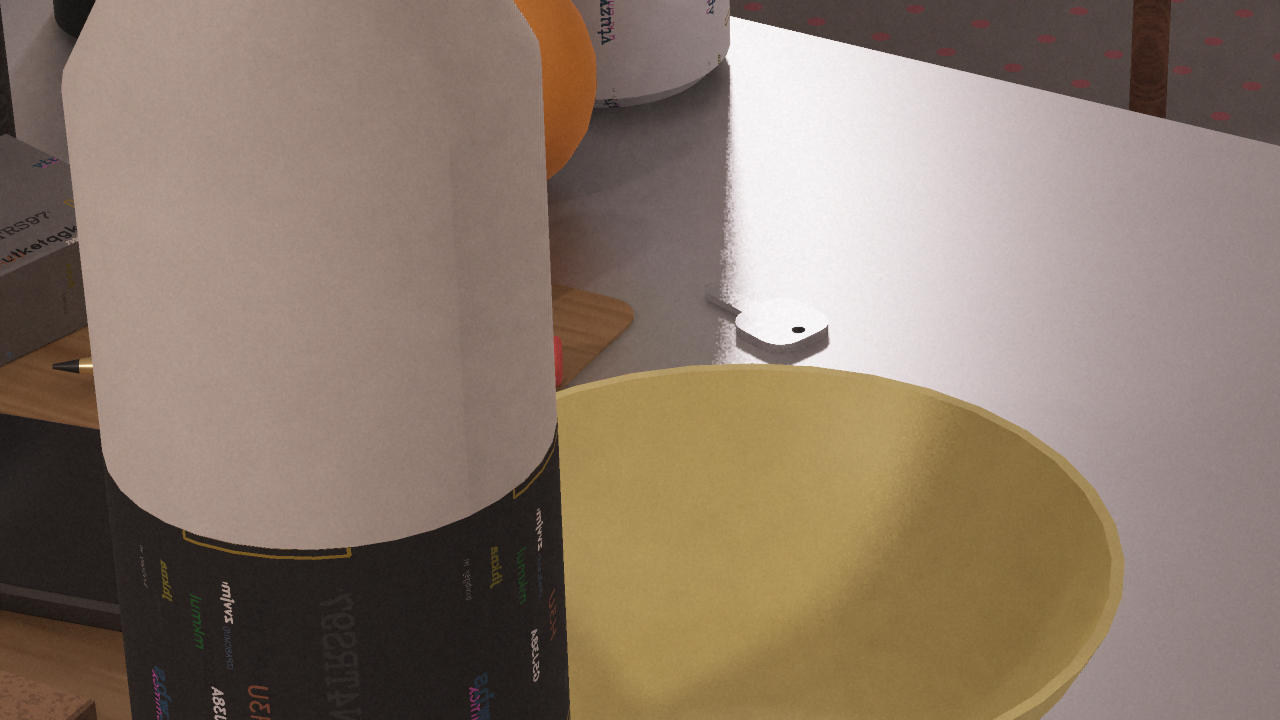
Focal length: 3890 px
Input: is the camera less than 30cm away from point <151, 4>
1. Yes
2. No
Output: 2. No
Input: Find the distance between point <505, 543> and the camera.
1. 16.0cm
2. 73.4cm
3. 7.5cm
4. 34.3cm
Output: 2. 73.4cm
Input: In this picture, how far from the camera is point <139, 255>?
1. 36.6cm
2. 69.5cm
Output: 2. 69.5cm
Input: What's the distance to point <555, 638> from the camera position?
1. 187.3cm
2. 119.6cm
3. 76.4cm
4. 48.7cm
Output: 3. 76.4cm
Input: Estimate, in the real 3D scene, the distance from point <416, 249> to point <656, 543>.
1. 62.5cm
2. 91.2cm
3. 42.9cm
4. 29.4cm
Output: 4. 29.4cm
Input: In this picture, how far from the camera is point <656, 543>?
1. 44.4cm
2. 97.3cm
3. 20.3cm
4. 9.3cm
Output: 2. 97.3cm
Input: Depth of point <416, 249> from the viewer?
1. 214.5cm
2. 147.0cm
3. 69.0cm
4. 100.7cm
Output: 3. 69.0cm
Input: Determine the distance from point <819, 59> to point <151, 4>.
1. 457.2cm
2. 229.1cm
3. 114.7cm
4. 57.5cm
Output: 4. 57.5cm
